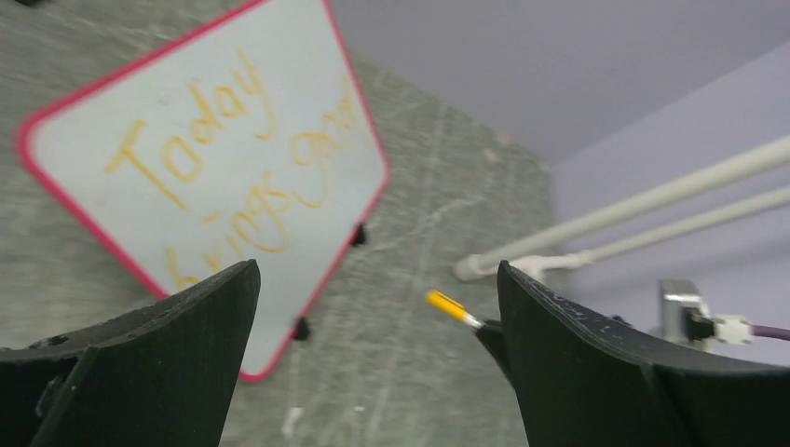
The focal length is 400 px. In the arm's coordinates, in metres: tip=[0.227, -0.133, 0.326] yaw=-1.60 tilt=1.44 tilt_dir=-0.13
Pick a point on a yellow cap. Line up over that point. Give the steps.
Yellow cap: at (437, 298)
Spot straight below the gripper: (178, 376)
Error right in the image ≈ 0.178 m
Error up in the image ≈ 0.072 m
Image right, in the arm's axes = (cos(yaw), sin(yaw)) = (cos(-1.60), sin(-1.60)) = (-0.029, -1.000)
Image up, in the arm's axes = (-sin(yaw), cos(yaw)) = (1.000, -0.029)
Move = error right × image right + error up × image up = 0.178 × (-0.029, -1.000) + 0.072 × (1.000, -0.029) = (0.067, -0.180) m
Target = tip + move = (0.227, -0.133) + (0.067, -0.180) = (0.294, -0.313) m
Distance to move = √(0.067² + (-0.180)²) = 0.192 m
Lined up to begin with (within 0.02 m)? 0.192 ≥ 0.02, so no
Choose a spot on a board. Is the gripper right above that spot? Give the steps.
Board: at (210, 157)
Spot straight below the gripper: (178, 376)
Error right in the image ≈ -0.043 m, ignoring height (the point only appears right of the landing spot because of the viewpoint)
Error up in the image ≈ 0.152 m
Image right, in the arm's axes = (cos(yaw), sin(yaw)) = (cos(-1.60), sin(-1.60)) = (-0.029, -1.000)
Image up, in the arm's axes = (-sin(yaw), cos(yaw)) = (1.000, -0.029)
Move = error right × image right + error up × image up = -0.043 × (-0.029, -1.000) + 0.152 × (1.000, -0.029) = (0.153, 0.039) m
Target = tip + move = (0.227, -0.133) + (0.153, 0.039) = (0.380, -0.094) m
Distance to move = √(0.153² + 0.039²) = 0.158 m
Lined up (within 0.02 m)? 0.158 ≥ 0.02, so no
